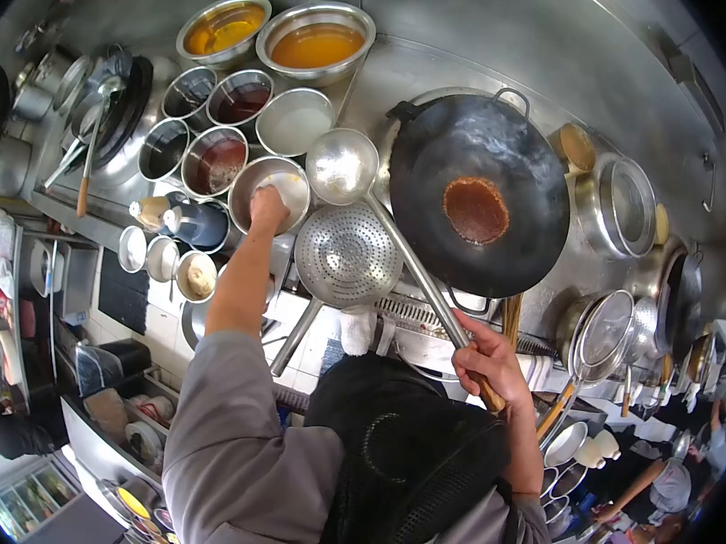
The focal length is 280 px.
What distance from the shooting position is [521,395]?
0.318 meters

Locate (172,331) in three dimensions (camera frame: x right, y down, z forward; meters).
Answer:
(-1.264, 0.404, 1.515)

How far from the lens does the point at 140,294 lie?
4.604 ft

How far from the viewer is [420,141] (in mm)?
550

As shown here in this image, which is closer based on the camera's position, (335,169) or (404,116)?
(335,169)

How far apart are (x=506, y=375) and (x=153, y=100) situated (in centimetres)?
112.5

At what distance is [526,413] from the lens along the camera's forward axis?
31.5 cm

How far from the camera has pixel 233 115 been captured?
69.45 inches

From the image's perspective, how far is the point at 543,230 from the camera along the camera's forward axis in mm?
571

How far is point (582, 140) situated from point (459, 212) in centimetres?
49.5

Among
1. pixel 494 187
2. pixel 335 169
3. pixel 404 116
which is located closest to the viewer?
pixel 335 169

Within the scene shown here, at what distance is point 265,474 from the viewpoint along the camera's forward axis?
0.153m

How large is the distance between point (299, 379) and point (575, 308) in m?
1.370

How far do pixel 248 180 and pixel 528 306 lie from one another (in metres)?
0.818

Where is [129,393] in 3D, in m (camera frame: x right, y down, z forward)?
(-1.406, 0.752, 1.133)

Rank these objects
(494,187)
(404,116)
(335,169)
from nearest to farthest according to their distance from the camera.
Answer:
(335,169), (404,116), (494,187)

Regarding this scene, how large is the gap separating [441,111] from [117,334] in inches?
87.75

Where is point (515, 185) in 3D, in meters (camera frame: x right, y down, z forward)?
(0.386, -0.216, 0.604)

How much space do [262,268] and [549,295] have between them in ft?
2.571

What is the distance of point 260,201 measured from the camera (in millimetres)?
523

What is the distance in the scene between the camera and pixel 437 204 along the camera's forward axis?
0.615 meters

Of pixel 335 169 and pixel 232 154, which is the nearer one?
pixel 335 169
